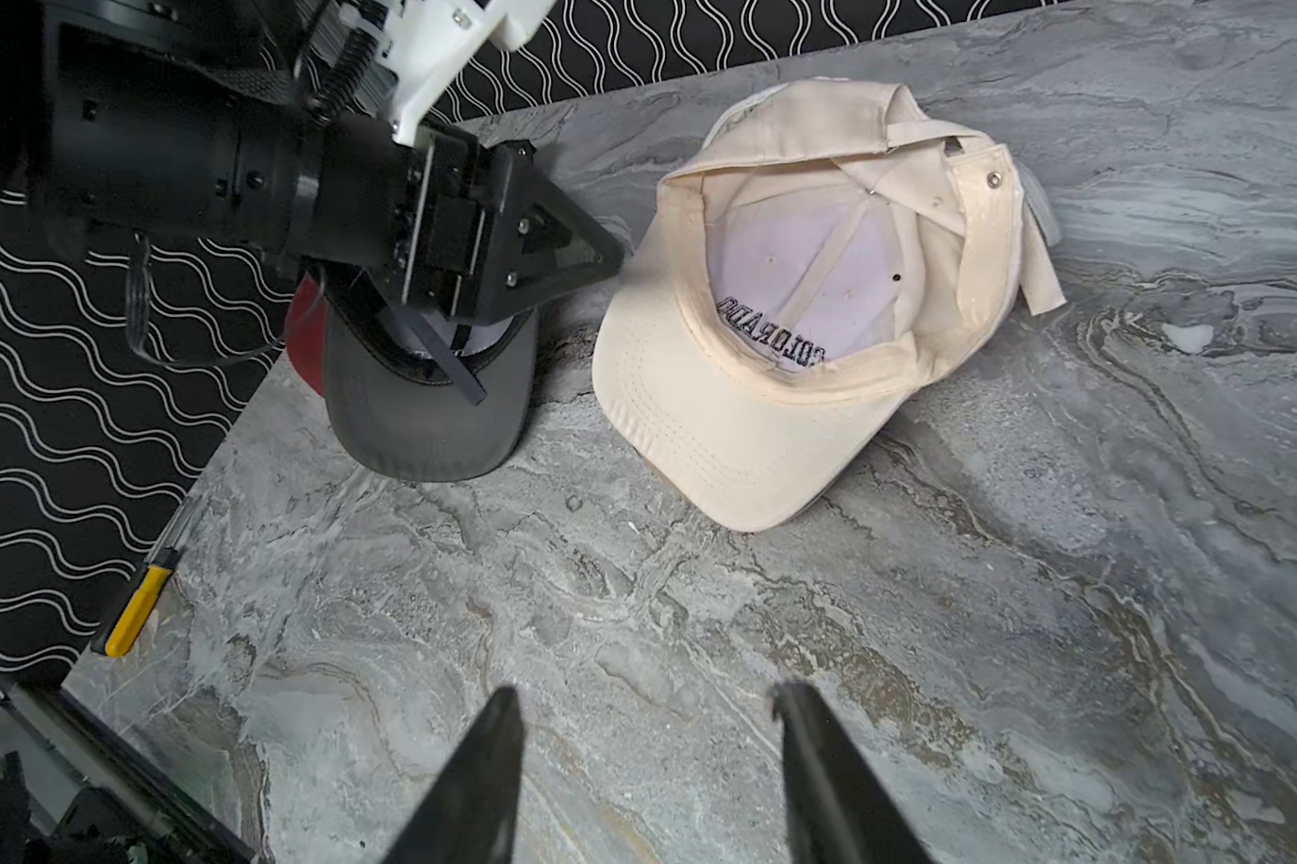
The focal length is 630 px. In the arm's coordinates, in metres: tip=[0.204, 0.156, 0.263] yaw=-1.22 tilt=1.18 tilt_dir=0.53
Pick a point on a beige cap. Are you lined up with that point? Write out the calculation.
Beige cap: at (832, 265)
Where the gripper would land if lowered vertically: (887, 852)
Error right in the picture ≈ 0.032 m, ignoring height (the point only appears left of the landing spot because of the viewpoint)
Error up in the picture ≈ 0.259 m
Picture right, in the arm's axes = (cos(yaw), sin(yaw)) = (cos(-1.22), sin(-1.22)) = (0.344, -0.939)
Picture up, in the arm's axes = (-sin(yaw), cos(yaw)) = (0.939, 0.344)
Move = error right × picture right + error up × picture up = 0.032 × (0.344, -0.939) + 0.259 × (0.939, 0.344) = (0.254, 0.059) m
New position = tip + move = (0.204, 0.156) + (0.254, 0.059) = (0.458, 0.215) m
Length of the move = √(0.254² + 0.059²) = 0.261 m
Lined up (within 0.02 m)? 0.261 ≥ 0.02, so no
